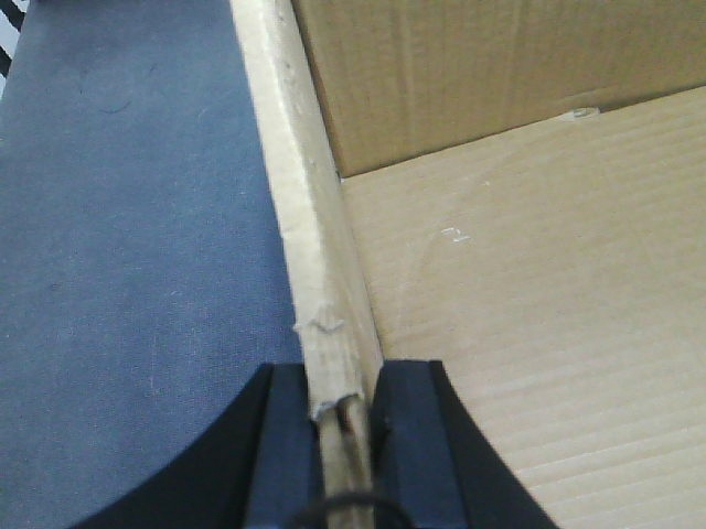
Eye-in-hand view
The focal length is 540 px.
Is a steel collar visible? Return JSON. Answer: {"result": false}
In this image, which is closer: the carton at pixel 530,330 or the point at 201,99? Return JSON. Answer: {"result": "carton at pixel 530,330"}
